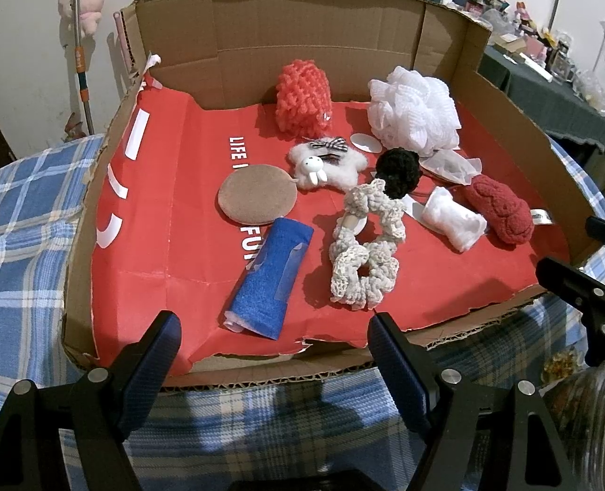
(1) Taking 40 centimeters as the threshold, is the point at (350, 130) beyond it from the camera? (yes/no)
Solution: no
(2) How far does the point at (90, 222) sit from the point at (110, 288)? Reply in plain English.
Solution: Straight line: 3.4 centimeters.
(3) If I drew a straight line from the point at (229, 221) to the point at (350, 130), how long would it be? Reply in plain English.
Solution: Around 15.4 centimeters.
(4) Judging from the image, how far is the point at (330, 452) from the point at (308, 103)? Reply in plain English.
Solution: My estimate is 23.7 centimeters.
(5) Compute the depth of the point at (229, 221) in camera coordinates. Reply in plain English.
Solution: I'd estimate 18.9 centimeters.
(6) ok so the point at (308, 103) and the point at (90, 222), which one is further away from the camera in this shot
Reply in plain English.
Solution: That's the point at (308, 103).
(7) What is the distance between the camera and the point at (330, 452)? Reply in plain English.
Solution: The camera is 11.9 centimeters from the point at (330, 452).
